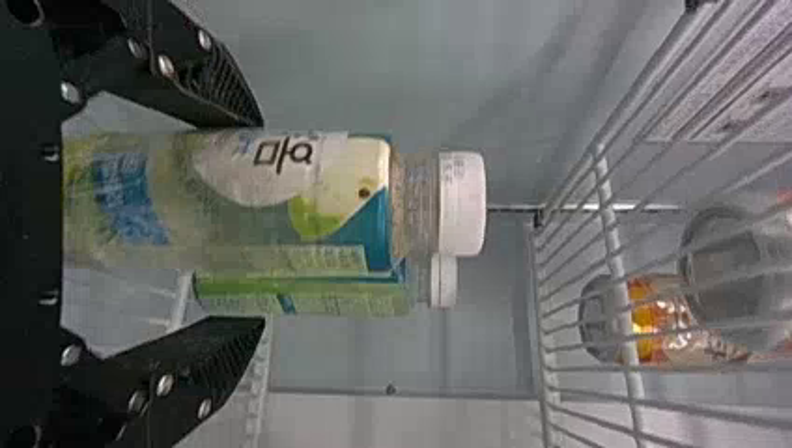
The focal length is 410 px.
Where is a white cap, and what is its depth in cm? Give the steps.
Location: (464, 178)
Endpoints: (462, 152), (462, 254)
Size in pixels = 254 - 152 = 102 px
True size ≈ 3.8 cm
Distance = focal length × true size / size in pixels = 410 × 3.8 / 102 = 15.3 cm
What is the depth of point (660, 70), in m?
0.214
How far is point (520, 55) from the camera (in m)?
0.229
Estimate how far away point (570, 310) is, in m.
0.419
